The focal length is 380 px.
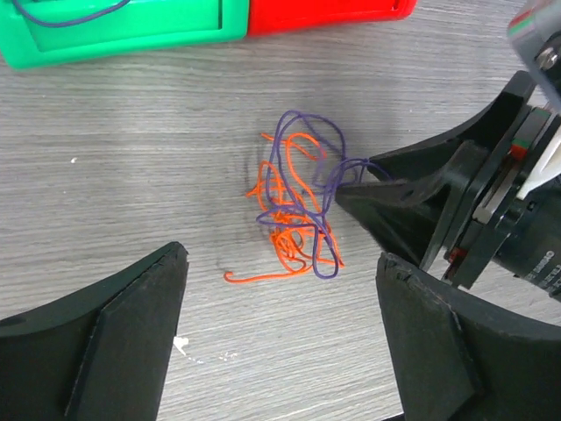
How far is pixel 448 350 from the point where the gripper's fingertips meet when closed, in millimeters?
78

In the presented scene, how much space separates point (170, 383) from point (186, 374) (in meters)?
0.011

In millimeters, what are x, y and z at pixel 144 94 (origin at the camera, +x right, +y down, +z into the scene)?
(-81, -69, 227)

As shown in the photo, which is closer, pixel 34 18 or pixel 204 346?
pixel 34 18

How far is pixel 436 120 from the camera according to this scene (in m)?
0.308

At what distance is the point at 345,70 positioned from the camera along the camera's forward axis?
0.904 ft

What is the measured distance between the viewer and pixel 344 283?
286 mm

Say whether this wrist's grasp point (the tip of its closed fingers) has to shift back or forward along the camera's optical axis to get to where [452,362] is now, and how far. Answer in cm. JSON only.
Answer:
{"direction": "back", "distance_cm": 7.0}

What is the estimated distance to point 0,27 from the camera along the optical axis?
0.166m

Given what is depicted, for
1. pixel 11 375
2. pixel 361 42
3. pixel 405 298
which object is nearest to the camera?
pixel 11 375

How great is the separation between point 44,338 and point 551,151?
6.83 inches

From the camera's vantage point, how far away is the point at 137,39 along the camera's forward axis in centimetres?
19.4

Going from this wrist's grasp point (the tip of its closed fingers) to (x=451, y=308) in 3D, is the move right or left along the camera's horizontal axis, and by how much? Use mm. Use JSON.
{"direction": "right", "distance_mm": 38}

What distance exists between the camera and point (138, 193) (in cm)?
23.0

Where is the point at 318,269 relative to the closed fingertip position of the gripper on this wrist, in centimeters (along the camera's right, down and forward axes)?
(2.8, 2.5, 12.8)

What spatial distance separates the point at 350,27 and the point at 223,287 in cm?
20.6

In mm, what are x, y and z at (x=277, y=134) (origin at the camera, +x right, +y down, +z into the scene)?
(-2, -52, 259)

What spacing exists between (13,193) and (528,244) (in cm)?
26.3

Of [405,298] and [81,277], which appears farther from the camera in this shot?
[81,277]

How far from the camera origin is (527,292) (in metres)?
0.363

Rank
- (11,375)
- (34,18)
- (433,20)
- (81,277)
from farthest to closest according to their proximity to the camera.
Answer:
(433,20), (81,277), (34,18), (11,375)

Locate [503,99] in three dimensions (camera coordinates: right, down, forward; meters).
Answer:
(0.107, -0.053, 0.178)

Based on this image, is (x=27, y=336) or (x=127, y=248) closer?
(x=27, y=336)

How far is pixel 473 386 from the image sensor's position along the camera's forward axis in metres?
0.070

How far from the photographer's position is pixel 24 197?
20.9cm

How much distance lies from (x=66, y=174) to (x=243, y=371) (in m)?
0.169

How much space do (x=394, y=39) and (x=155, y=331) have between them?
0.273 metres
